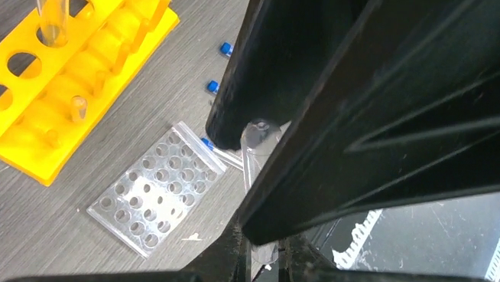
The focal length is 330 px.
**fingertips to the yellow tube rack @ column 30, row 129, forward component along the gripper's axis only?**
About 15.0 cm.

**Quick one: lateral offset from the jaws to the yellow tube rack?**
It comes to 22.0 cm left.

